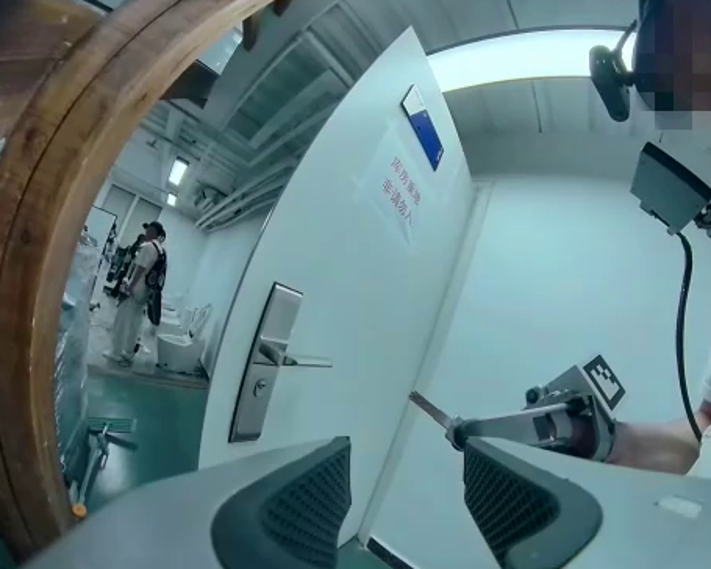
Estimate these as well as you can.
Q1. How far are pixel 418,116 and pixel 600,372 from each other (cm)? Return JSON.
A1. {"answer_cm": 81.1}

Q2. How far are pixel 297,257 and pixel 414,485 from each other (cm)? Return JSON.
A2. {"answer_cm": 108.1}

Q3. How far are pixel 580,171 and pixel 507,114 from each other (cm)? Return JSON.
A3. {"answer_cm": 58.1}

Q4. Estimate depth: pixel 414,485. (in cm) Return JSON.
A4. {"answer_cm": 81.3}

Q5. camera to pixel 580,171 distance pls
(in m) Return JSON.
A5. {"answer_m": 0.849}

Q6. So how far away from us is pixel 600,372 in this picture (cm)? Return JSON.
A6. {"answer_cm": 13.8}

